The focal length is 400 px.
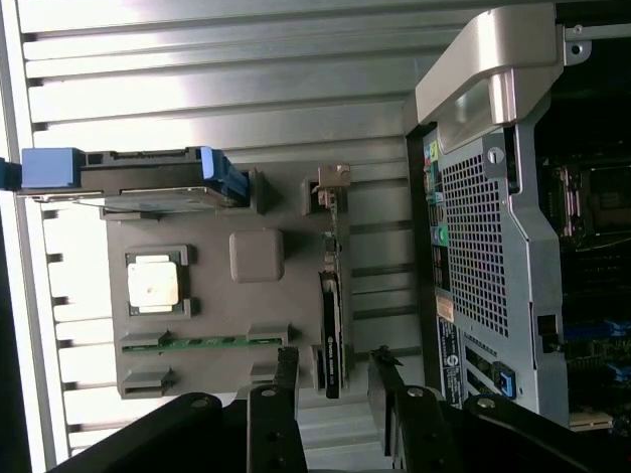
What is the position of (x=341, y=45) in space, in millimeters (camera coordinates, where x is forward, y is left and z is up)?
(363, -24, 175)

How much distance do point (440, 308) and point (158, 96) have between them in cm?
31.7

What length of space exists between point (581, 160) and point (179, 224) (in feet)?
1.191

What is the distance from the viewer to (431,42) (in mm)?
365

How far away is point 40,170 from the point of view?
20.0cm

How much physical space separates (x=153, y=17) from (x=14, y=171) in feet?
0.758

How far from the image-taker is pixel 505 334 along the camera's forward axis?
0.231m

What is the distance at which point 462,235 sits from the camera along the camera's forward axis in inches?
11.19

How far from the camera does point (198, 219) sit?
0.355m

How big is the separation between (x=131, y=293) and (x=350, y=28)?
0.307 m

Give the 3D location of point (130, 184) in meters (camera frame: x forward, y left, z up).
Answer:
(0.207, 0.097, 0.027)

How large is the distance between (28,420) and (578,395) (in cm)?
51.1

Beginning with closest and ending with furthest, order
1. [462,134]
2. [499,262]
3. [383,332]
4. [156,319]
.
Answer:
[499,262] < [462,134] < [156,319] < [383,332]

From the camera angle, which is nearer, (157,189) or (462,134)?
(157,189)

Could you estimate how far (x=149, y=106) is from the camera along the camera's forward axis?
36.2 centimetres

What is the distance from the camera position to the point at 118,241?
354 mm

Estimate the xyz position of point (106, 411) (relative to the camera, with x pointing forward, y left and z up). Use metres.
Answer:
(0.367, 0.196, -0.164)

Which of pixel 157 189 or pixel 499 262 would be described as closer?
pixel 157 189

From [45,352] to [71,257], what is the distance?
0.093 metres

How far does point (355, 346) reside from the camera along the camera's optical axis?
14.51 inches

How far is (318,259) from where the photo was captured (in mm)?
361

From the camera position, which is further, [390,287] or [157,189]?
[390,287]

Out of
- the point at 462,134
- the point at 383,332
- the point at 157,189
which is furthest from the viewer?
the point at 383,332
